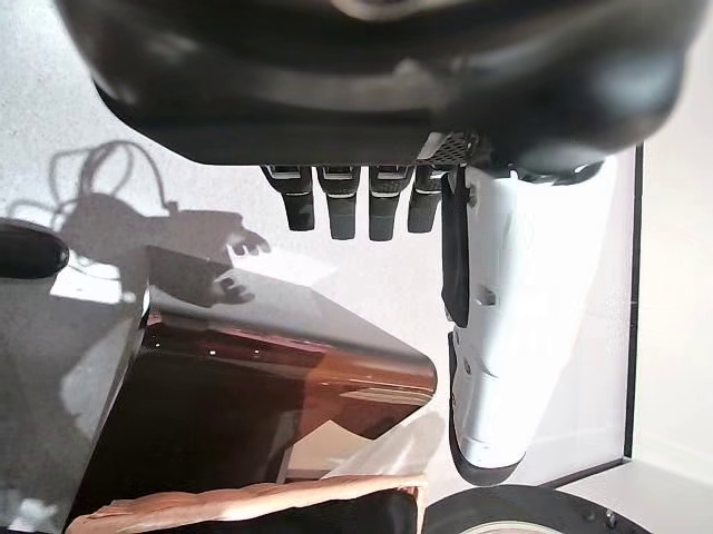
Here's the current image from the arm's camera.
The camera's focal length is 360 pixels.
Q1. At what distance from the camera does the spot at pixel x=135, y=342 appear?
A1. Roughly 232 millimetres.

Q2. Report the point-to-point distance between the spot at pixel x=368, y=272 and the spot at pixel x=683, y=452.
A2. Roughly 1393 millimetres.

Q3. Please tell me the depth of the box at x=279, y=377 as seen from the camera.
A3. Roughly 279 millimetres.

